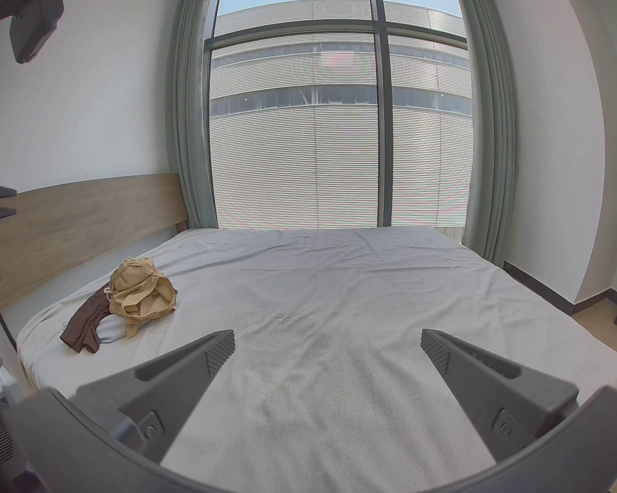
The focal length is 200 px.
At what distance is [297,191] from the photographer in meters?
1.557

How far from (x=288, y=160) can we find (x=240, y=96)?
0.701m

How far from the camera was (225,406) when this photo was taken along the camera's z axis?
31.6cm

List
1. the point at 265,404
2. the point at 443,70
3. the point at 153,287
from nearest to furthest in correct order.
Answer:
1. the point at 265,404
2. the point at 153,287
3. the point at 443,70

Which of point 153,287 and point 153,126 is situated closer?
point 153,287

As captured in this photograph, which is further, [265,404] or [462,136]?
[462,136]

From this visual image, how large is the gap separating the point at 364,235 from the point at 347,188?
0.488 meters

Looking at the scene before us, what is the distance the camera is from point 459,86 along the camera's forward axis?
103.4 centimetres

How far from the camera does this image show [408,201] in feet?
4.572

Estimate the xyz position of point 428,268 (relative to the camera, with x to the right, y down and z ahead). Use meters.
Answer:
(0.498, 0.097, 0.762)

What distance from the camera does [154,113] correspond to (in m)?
1.153

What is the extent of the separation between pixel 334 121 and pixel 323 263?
1.138 meters

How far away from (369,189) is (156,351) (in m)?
1.566

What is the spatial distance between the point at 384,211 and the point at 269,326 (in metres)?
1.202

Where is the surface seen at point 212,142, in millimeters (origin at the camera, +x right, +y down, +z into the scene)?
(-825, -855, 1501)

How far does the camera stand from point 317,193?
1548 mm

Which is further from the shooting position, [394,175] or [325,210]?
[325,210]

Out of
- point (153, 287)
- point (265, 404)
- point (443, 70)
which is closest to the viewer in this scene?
point (265, 404)

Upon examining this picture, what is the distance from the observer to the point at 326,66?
1222 millimetres

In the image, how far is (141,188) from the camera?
1101mm

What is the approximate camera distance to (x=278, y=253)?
102.7cm

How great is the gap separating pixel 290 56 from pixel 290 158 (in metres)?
0.869

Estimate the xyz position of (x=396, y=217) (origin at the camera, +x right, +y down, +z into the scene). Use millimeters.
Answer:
(668, -213, 1437)
